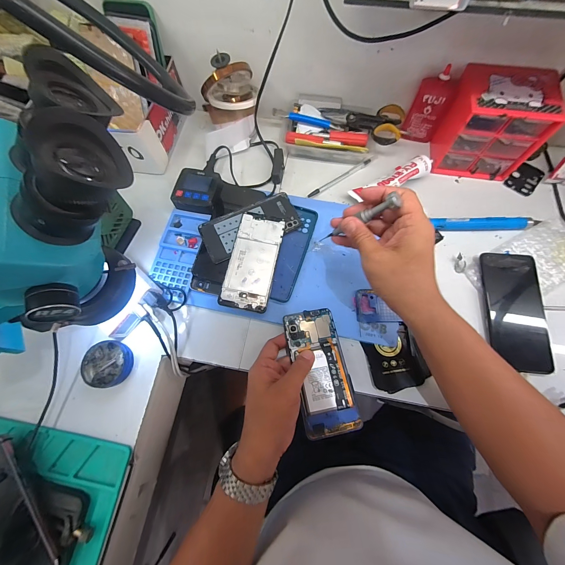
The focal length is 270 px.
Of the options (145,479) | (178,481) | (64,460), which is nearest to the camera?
(64,460)

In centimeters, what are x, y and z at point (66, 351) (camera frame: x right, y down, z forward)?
(-31.7, 10.1, 39.7)

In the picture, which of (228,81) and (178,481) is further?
(178,481)

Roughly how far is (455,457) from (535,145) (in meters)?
0.535

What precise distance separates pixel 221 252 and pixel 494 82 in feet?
1.520

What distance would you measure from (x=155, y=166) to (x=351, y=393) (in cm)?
48.6

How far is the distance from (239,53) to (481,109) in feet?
1.243

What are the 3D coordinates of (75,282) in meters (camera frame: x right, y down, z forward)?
(-0.167, 0.000, 0.217)

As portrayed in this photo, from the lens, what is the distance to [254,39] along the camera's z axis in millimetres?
424

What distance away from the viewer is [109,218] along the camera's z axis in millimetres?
396

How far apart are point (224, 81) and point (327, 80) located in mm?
175

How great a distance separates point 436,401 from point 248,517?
269mm

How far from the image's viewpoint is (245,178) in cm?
48.3

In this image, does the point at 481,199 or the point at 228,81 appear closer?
the point at 228,81

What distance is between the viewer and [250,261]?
408 mm

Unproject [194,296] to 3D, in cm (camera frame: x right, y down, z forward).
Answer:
(-13.4, 2.2, 40.9)

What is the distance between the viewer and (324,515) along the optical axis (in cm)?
33.5

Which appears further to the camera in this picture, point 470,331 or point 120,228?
point 120,228

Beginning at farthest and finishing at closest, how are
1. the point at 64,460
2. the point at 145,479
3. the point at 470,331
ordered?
1. the point at 145,479
2. the point at 64,460
3. the point at 470,331

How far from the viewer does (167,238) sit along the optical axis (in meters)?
0.436

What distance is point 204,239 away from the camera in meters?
0.422

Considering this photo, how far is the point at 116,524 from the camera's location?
1.108ft

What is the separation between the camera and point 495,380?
267mm
